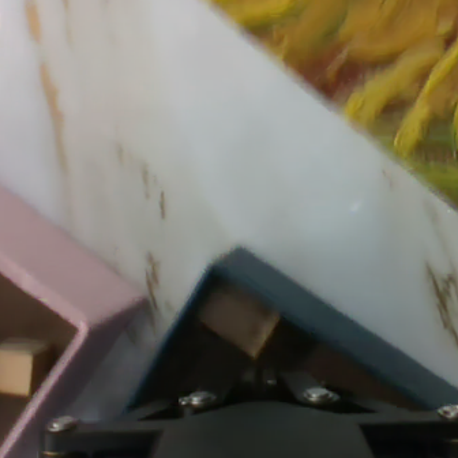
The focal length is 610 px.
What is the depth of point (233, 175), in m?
0.292
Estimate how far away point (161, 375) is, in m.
0.288
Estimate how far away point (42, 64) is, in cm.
29.7
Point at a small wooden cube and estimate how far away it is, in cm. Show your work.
Position in the image: (22, 359)
Edge pixels: (18, 396), (24, 340)
Size in pixels = sqrt((24 - 18)^2 + (396 - 340)^2) = 56 px
Physical size ≈ 2.5 cm
Depth = focal length * physical size / size in pixels = 610 * 2.5 / 56 = 27.2 cm
